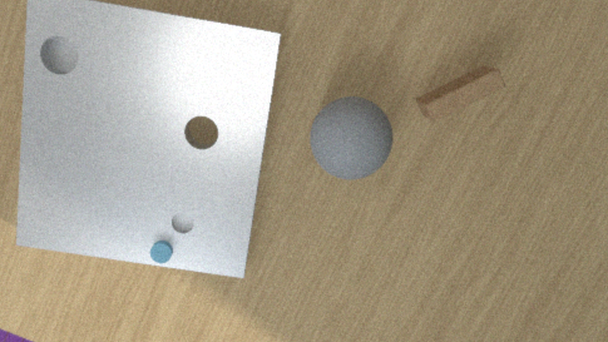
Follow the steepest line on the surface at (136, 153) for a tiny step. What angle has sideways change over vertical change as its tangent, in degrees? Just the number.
90
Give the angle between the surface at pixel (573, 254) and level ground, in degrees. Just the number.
0
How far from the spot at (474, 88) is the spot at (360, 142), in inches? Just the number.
3
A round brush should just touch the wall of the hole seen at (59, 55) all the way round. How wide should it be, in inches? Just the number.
1
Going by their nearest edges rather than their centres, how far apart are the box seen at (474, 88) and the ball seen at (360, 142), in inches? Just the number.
1
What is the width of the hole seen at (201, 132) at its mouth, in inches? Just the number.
1
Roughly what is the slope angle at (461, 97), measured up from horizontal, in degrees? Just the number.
1
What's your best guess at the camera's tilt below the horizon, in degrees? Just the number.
78
